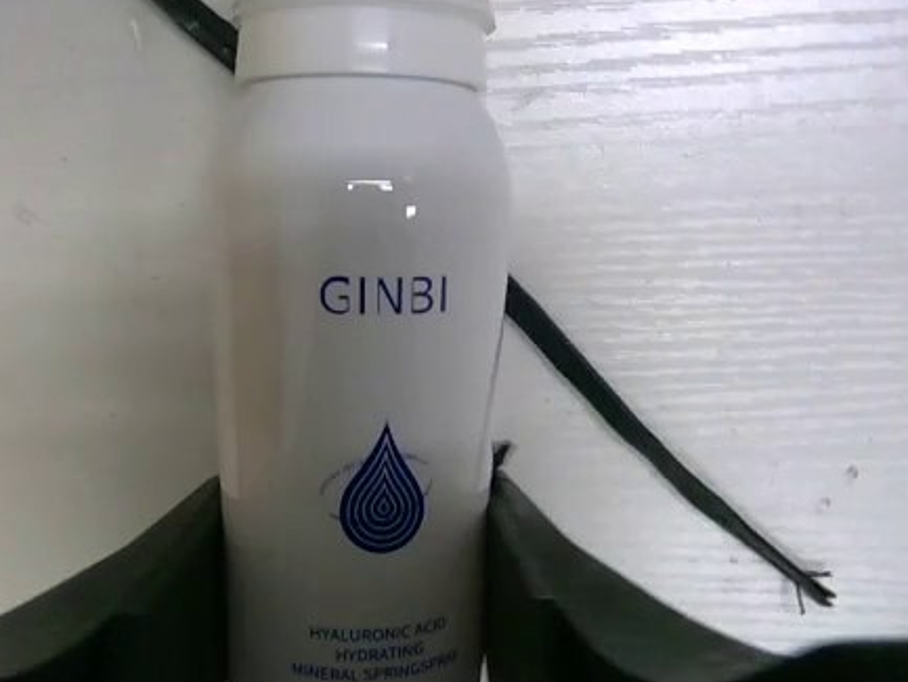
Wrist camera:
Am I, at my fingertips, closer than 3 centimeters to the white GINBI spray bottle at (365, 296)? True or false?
false

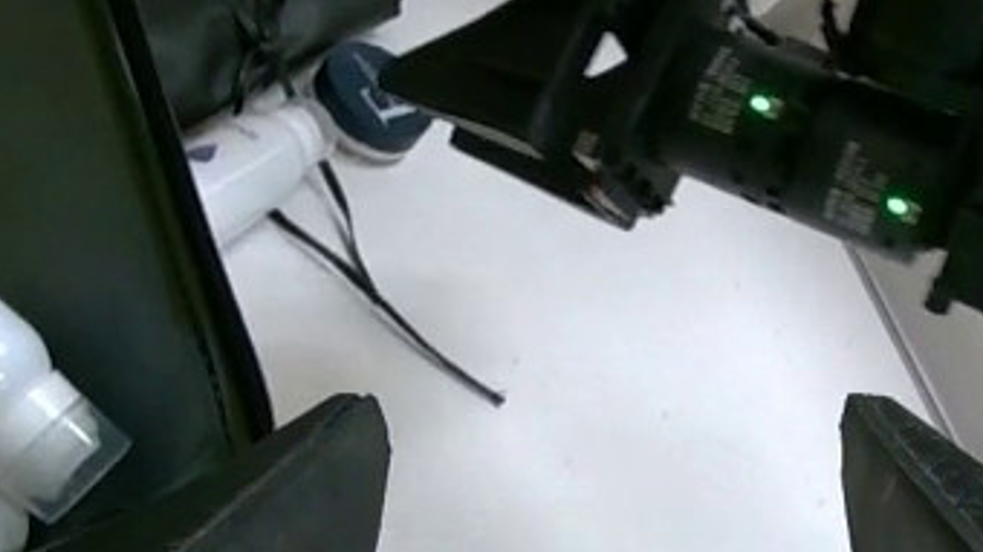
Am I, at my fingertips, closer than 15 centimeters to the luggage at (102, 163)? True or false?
false

